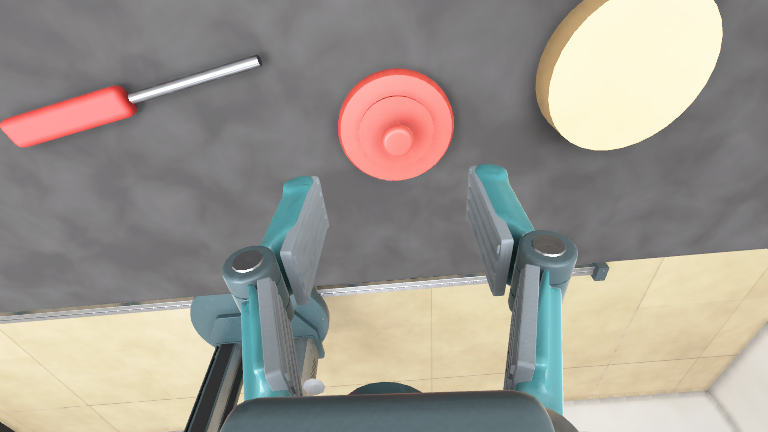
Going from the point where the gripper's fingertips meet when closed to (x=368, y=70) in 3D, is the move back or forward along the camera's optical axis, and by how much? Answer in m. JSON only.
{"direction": "forward", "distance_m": 0.100}

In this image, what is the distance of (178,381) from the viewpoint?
1.789 m

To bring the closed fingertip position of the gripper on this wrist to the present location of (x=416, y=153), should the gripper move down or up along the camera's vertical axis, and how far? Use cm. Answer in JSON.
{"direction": "up", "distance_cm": 4.4}

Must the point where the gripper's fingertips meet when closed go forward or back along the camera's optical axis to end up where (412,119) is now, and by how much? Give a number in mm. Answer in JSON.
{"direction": "forward", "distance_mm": 110}

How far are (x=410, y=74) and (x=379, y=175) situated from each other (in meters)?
0.076

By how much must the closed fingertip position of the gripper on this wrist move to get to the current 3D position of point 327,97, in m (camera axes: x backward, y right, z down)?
(-0.109, -0.043, -0.080)

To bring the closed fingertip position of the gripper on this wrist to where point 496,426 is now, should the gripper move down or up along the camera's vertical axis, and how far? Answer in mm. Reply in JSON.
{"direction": "down", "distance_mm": 19}

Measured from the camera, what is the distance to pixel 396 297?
1.477 metres

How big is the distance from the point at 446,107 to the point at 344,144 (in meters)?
0.075

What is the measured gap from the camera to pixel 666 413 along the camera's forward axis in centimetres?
195.9

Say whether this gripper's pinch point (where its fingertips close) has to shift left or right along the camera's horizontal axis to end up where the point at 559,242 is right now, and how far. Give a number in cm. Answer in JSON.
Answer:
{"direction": "right", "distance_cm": 4.3}

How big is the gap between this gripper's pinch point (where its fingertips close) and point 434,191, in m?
0.163

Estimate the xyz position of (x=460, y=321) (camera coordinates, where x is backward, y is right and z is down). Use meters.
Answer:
(-1.586, 0.335, 0.462)

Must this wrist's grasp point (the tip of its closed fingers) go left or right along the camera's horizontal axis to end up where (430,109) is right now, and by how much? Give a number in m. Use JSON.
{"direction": "right", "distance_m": 0.027}

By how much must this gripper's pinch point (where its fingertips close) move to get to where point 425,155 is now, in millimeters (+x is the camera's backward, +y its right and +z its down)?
(-129, 26, -44)

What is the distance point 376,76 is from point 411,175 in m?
0.077

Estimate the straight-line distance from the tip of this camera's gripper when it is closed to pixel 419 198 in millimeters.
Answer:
164

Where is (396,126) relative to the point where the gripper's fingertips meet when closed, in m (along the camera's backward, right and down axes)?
(-0.099, 0.004, -0.057)

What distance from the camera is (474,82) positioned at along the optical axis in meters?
0.243

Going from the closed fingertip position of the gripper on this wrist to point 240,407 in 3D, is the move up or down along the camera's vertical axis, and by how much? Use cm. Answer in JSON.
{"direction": "down", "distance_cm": 1.9}
